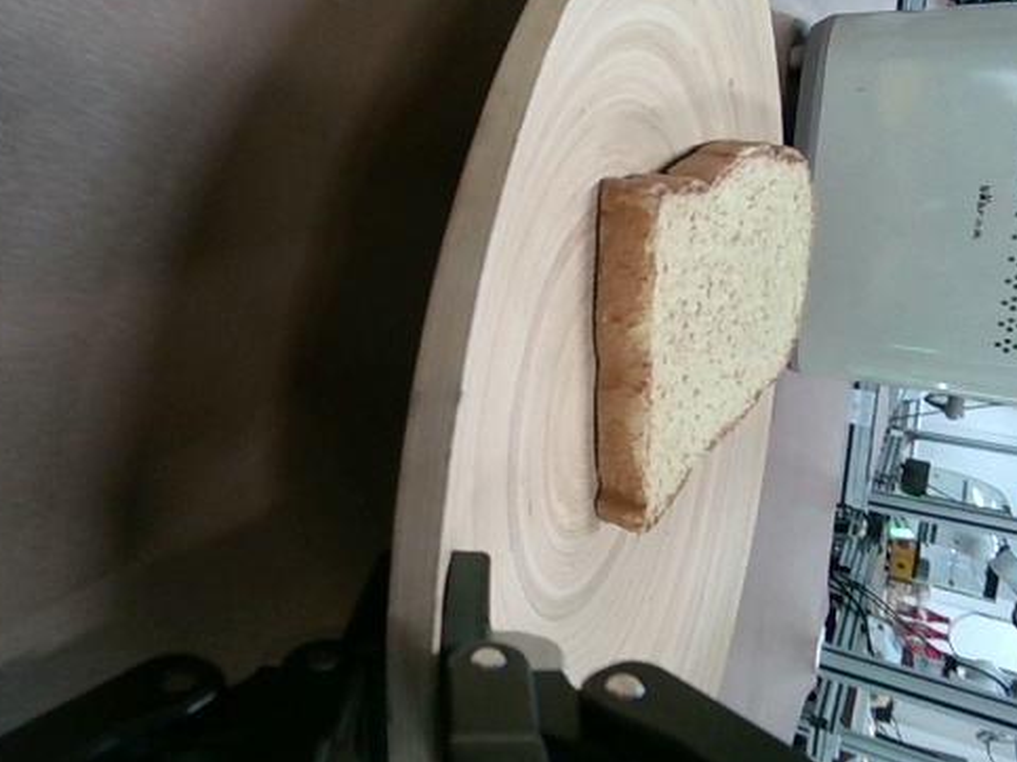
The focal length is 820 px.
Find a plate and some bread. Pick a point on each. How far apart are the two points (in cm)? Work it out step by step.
Plate: pixel (535, 356), depth ≈ 20.9 cm
Bread: pixel (693, 333), depth ≈ 26.0 cm
Difference across the image ≈ 5.4 cm
Depth difference = 26.0 − 20.9 = 5.1 cm
Straight-line distance = √(difference across the image² + depth difference²) = √(5.4² + 5.1²) = 7.4 cm
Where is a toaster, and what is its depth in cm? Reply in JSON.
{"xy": [946, 198], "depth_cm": 49.9}
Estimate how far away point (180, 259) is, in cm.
13.2
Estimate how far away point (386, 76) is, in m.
0.173
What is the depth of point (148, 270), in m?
0.127
